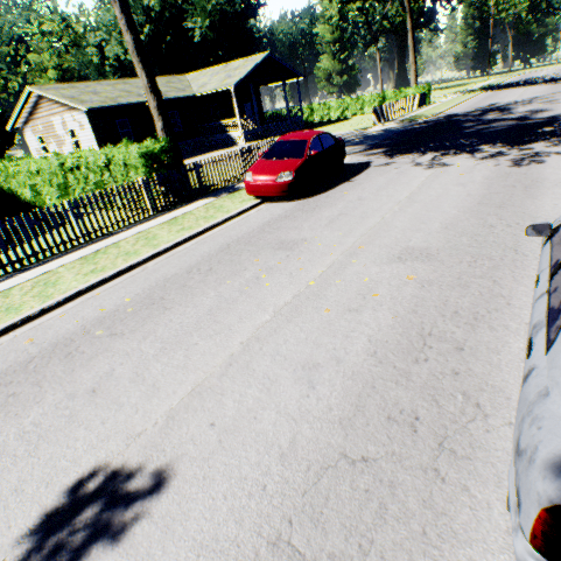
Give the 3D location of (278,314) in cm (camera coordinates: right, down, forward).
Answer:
(-3, 50, 547)

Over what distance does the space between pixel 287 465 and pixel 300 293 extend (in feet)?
10.2

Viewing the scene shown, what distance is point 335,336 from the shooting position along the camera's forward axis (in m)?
4.72

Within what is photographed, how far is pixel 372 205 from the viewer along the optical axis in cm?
951

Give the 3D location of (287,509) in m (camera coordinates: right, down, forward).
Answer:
(0.06, 1.74, 2.84)

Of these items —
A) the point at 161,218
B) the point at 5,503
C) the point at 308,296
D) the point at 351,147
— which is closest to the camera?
the point at 5,503

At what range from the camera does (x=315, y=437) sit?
3375mm

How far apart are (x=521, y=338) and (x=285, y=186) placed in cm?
824

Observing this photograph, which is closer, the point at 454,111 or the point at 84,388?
the point at 84,388

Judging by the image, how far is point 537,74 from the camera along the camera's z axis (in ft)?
186

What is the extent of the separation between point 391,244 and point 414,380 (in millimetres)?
3769

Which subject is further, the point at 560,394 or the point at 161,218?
the point at 161,218

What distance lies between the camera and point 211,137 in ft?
112

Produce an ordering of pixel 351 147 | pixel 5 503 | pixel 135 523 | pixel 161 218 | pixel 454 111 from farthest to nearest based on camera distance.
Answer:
pixel 454 111 > pixel 351 147 > pixel 161 218 > pixel 5 503 > pixel 135 523

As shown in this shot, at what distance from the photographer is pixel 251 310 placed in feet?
18.8

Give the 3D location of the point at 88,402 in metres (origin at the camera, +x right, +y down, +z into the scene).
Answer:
(-2.25, 1.44, 4.44)

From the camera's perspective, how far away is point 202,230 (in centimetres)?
996

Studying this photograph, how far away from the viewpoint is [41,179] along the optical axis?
56.4 feet

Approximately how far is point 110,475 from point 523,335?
176 inches

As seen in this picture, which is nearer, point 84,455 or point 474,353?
point 84,455

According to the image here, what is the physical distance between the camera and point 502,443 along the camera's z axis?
2983 mm

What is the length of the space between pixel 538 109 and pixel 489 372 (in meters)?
23.5

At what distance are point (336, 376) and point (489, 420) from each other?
4.90ft
